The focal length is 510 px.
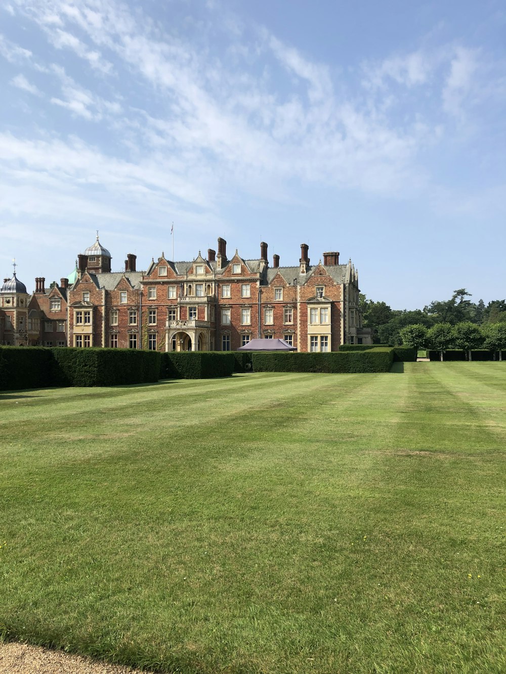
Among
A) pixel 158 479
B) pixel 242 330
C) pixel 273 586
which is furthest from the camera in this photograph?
pixel 242 330

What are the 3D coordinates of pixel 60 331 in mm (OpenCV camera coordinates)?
(-25906, -751, 68875)

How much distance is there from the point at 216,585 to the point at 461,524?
3.00 metres

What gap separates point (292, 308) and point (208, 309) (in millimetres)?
9903

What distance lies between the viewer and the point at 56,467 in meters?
8.03

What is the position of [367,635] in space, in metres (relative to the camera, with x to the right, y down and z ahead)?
(0.83, 2.17, 3.71)

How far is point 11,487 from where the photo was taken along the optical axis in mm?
7027

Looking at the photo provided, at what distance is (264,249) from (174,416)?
2043 inches

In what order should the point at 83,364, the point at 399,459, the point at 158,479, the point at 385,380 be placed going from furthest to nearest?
the point at 385,380 → the point at 83,364 → the point at 399,459 → the point at 158,479

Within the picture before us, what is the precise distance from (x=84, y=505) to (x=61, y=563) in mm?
1546

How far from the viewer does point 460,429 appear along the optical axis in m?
11.9

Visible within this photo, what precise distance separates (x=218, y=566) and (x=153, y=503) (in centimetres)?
189

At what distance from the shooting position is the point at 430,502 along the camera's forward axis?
6.46 meters

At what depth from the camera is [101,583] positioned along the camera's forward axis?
445 centimetres

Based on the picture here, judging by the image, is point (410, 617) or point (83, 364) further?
point (83, 364)

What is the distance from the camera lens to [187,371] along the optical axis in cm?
3328

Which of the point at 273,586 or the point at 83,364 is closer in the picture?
the point at 273,586

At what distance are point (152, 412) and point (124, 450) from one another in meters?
5.07

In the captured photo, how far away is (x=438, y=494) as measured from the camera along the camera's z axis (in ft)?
22.3

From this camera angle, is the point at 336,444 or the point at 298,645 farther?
the point at 336,444

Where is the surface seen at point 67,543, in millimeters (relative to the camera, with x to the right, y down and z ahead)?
(-1902, 2112, 5223)

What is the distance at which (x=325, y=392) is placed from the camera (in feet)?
68.8

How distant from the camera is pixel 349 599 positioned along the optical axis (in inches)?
163
